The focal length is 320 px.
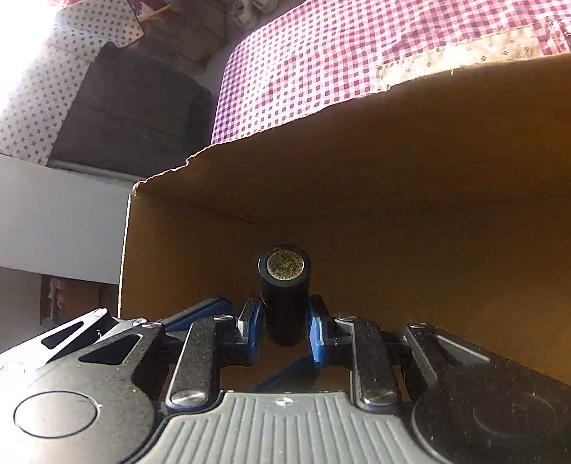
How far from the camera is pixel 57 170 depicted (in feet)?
2.233

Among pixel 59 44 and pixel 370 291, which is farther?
pixel 59 44

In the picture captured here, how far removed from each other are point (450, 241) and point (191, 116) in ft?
3.558

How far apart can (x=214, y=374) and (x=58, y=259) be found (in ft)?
2.678

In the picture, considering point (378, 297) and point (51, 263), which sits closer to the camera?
point (378, 297)

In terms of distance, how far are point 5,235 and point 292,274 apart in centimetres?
80.3

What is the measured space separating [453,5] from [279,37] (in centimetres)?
18.3

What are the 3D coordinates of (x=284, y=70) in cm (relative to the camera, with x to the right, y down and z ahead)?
(-0.1, -15.0, 28.1)

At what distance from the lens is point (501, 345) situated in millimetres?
134

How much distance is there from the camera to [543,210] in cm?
13.1

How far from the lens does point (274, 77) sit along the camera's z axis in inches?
11.32

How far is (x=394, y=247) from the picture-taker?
0.606ft

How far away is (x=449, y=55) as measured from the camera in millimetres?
174

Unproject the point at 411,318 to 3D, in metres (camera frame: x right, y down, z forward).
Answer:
(0.070, 0.048, 0.170)

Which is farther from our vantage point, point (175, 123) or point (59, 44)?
point (175, 123)

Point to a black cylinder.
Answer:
(284, 299)

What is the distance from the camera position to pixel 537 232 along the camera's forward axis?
0.429 ft

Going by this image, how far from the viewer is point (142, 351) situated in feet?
0.236
